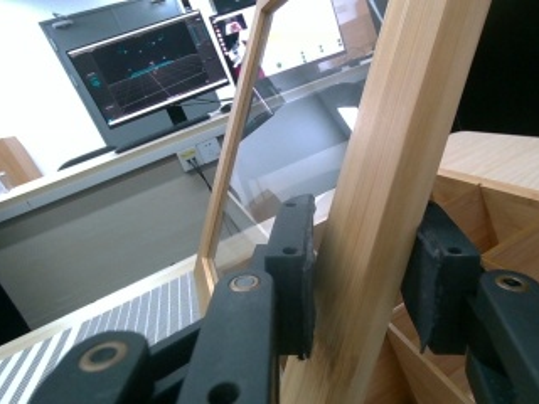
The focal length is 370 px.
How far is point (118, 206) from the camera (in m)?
1.484
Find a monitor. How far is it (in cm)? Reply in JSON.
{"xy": [150, 68], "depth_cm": 179.0}
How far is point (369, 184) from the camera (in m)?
0.082
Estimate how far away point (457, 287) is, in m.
0.073
